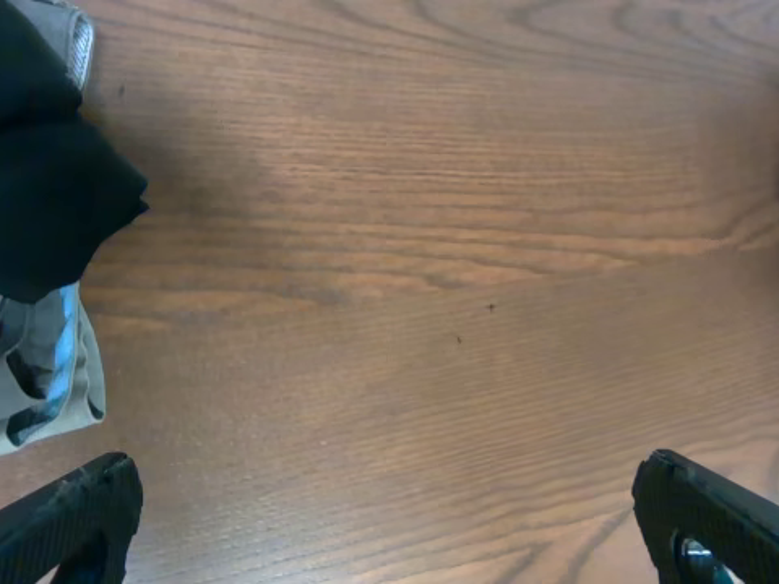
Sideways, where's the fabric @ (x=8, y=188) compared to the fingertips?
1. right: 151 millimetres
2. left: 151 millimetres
2
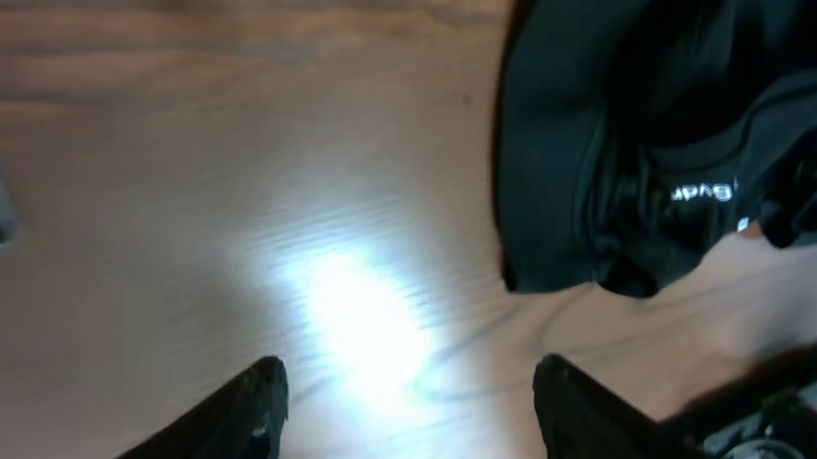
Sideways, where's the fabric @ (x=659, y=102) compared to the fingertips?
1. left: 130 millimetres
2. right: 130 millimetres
2
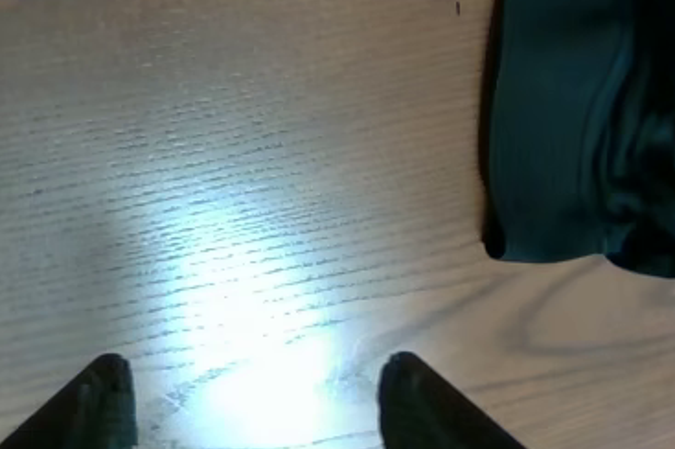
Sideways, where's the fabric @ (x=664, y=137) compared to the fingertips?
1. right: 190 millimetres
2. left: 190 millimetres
1
